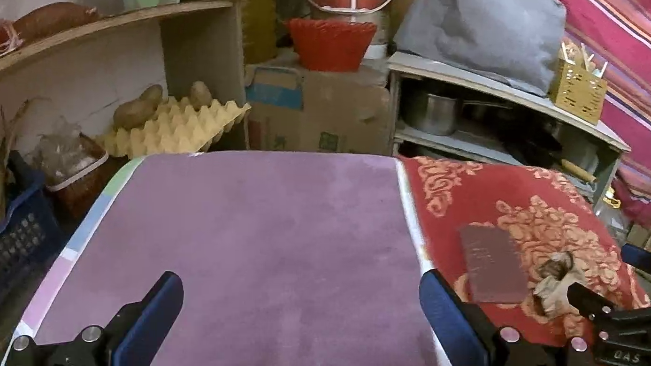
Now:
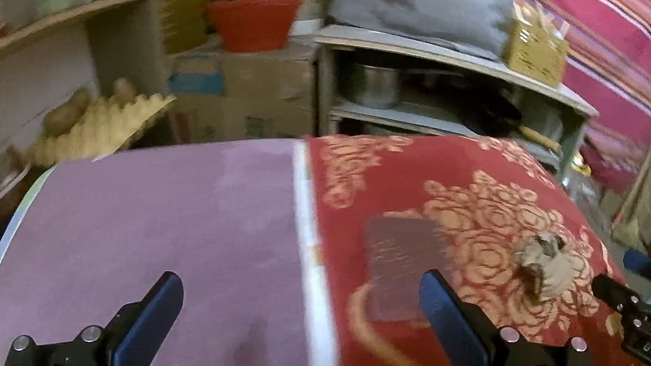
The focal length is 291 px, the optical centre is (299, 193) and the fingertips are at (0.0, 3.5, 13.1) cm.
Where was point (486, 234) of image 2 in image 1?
[542, 245]
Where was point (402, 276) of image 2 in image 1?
[490, 269]
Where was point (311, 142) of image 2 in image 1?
[406, 161]
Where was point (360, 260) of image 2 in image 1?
[458, 257]
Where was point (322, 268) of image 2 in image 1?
[431, 261]
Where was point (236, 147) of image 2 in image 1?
[343, 159]
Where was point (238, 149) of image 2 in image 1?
[345, 160]
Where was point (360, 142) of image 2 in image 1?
[445, 164]
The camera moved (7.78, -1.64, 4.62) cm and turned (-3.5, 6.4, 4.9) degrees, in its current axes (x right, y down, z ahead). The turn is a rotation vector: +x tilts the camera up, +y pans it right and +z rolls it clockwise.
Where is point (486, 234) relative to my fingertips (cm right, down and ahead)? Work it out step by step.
Same point in image 1: (542, 245)
Lens distortion: too large to triangulate
Depth by eye ≈ 22.1 cm
Right of the camera ≈ 16.9 cm
Down from the camera ≈ 3.7 cm
Offset = (right, down, depth) − fingertips = (16.9, 3.7, 22.1) − (0.0, 3.5, 13.1) = (16.9, 0.2, 9.0) cm
If I closed now, would that point be between the fingertips? no
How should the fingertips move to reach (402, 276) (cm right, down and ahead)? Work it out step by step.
Same point in image 1: (490, 269)
Lens distortion: too large to triangulate
Depth by eye ≈ 18.2 cm
Right of the camera ≈ 6.9 cm
Down from the camera ≈ 5.7 cm
Offset = (right, down, depth) − fingertips = (6.9, 5.7, 18.2) − (0.0, 3.5, 13.1) = (6.9, 2.2, 5.1) cm
If I closed now, would that point be between the fingertips? no
